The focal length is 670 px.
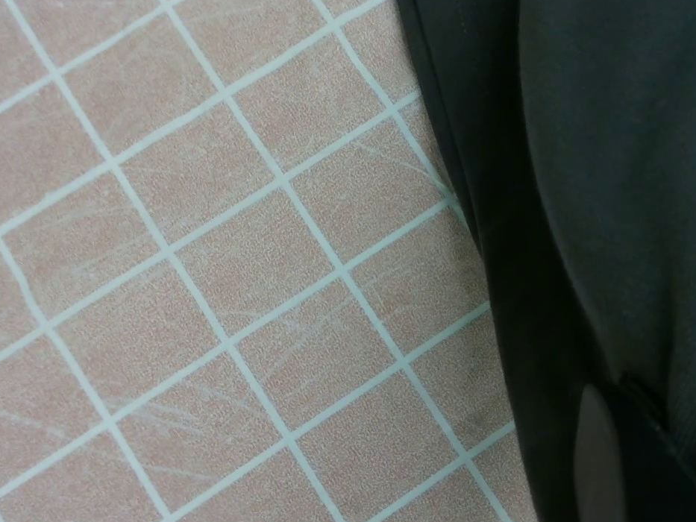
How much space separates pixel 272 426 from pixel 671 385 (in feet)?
0.52

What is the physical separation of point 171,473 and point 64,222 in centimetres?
9.8

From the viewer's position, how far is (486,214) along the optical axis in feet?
0.78

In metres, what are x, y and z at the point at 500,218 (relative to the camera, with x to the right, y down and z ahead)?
(0.054, -0.015, 0.237)

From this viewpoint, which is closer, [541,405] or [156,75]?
[541,405]

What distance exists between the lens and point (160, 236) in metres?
0.25

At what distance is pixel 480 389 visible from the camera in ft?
0.78

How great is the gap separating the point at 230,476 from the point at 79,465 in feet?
0.17

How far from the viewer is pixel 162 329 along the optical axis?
0.24 meters

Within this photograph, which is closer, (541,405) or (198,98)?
(541,405)

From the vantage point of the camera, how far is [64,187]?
0.25 m

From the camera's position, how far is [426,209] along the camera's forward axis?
0.25m

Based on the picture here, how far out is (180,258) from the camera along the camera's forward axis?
0.813ft

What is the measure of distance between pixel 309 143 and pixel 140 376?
0.10 metres

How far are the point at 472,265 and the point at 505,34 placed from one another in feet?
0.29

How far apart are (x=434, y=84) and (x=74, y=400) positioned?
0.565ft

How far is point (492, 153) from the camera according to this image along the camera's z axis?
0.24 m

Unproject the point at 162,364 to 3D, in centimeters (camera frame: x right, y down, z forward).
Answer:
(-6.5, 3.7, 24.3)

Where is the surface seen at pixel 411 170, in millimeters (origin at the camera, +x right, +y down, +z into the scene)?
(24, -34, 250)

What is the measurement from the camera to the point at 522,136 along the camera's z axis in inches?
9.48
